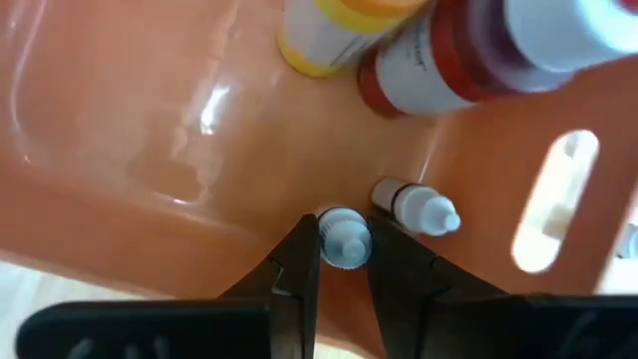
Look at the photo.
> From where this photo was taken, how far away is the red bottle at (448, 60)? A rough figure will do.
8 cm
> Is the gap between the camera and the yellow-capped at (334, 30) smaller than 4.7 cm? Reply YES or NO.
NO
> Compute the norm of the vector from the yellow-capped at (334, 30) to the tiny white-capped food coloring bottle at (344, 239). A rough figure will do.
6 cm
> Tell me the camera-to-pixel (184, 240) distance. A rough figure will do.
12 cm
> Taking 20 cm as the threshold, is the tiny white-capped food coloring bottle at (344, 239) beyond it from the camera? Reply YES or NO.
NO
